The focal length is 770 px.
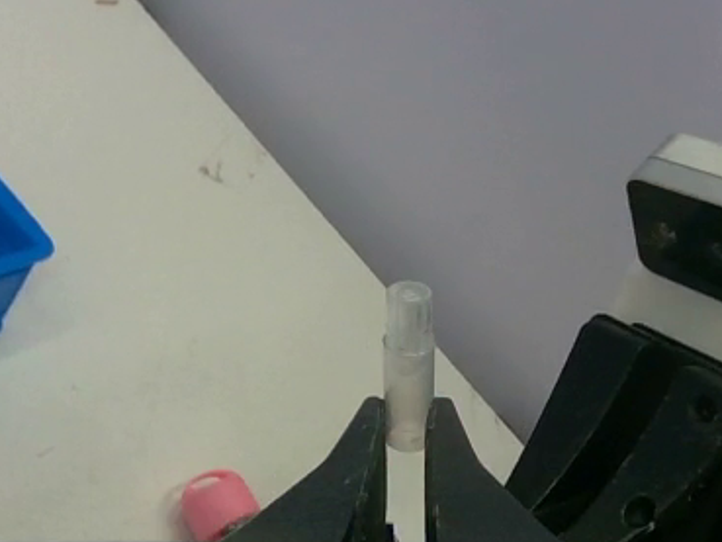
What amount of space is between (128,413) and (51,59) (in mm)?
365

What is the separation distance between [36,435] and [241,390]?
15.6 cm

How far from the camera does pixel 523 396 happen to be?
785 millimetres

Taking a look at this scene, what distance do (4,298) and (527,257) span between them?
1.534ft

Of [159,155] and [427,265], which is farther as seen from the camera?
[427,265]

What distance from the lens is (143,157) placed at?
70.4cm

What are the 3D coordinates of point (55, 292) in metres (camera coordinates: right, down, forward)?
(-0.210, 0.016, 0.553)

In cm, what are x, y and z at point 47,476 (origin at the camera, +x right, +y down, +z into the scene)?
(-18.3, 12.1, 46.0)

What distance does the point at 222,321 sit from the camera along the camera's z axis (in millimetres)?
627

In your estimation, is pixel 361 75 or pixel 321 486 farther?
pixel 361 75

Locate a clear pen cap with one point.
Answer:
[407,364]

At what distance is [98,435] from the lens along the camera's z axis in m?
0.50

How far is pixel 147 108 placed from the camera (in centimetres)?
75.7

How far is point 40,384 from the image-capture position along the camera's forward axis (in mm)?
498

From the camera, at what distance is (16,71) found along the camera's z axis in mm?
683

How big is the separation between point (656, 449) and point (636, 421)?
0.02 metres

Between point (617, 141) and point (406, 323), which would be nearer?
point (406, 323)

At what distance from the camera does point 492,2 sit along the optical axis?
0.72 meters
